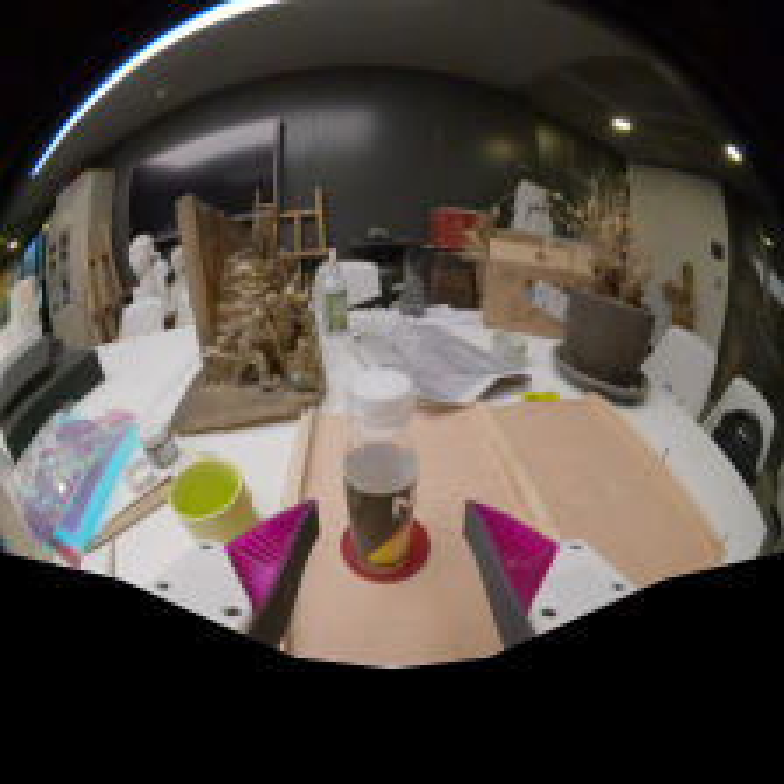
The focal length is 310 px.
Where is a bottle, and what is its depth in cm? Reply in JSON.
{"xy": [379, 460], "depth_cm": 18.2}
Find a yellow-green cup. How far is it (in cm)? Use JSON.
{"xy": [208, 495], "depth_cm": 26.3}
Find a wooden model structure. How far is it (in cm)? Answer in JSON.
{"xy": [257, 334], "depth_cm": 45.4}
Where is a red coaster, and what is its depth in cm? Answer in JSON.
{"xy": [421, 544], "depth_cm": 28.1}
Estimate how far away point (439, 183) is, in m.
2.034
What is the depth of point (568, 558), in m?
0.083
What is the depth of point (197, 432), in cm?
42.8
